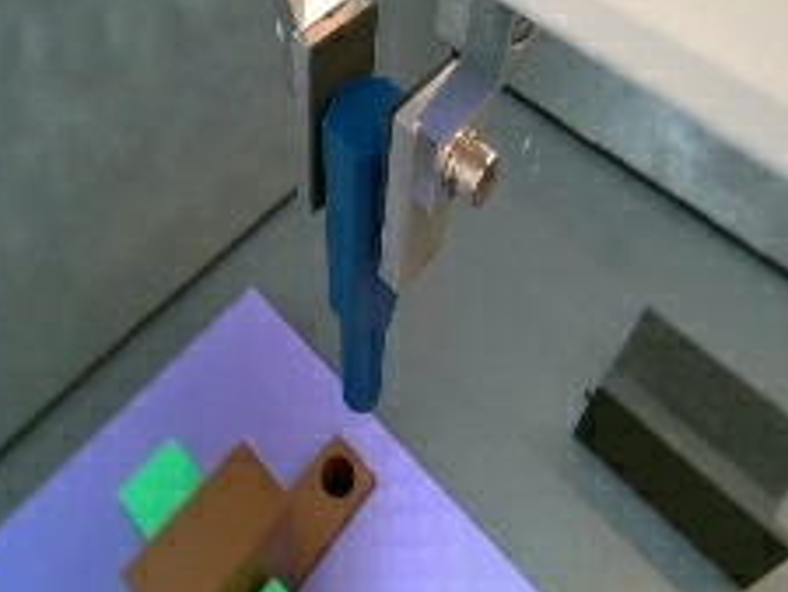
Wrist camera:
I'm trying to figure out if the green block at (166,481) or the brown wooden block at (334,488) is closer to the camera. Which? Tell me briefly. That's the green block.
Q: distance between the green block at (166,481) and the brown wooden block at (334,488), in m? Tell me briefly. Roughly 0.104 m in a straight line.
